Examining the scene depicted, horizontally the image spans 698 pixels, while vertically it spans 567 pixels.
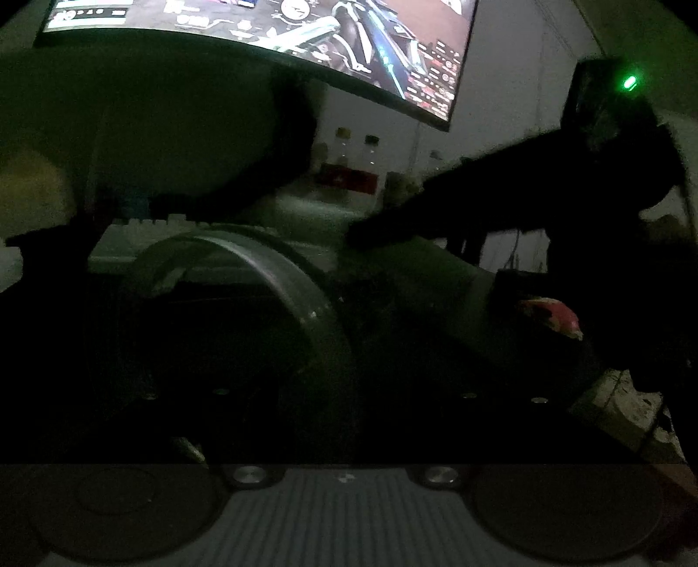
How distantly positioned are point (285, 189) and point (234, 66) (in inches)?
10.97

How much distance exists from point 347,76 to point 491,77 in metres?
0.675

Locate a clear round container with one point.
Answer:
[279,279]

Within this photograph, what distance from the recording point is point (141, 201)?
42.6 cm

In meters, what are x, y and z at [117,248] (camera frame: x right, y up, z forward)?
(-0.257, 0.046, 0.293)

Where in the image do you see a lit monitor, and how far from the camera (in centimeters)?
[305, 31], 32.2 centimeters

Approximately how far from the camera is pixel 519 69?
0.801 m

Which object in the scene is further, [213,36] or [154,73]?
[154,73]

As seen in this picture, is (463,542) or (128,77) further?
(128,77)

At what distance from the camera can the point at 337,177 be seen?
0.670 metres

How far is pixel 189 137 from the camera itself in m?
0.503

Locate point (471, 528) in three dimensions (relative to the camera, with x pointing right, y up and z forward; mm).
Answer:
(20, -39, 40)

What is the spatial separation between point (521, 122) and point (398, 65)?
0.703 meters

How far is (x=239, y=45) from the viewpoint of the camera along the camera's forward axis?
0.287m

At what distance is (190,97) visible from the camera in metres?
0.471

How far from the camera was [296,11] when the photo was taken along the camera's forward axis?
30.4 centimetres

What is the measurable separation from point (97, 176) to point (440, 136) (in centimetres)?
80.0

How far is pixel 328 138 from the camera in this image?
2.137 ft

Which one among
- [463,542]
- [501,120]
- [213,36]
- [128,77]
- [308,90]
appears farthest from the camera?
[501,120]
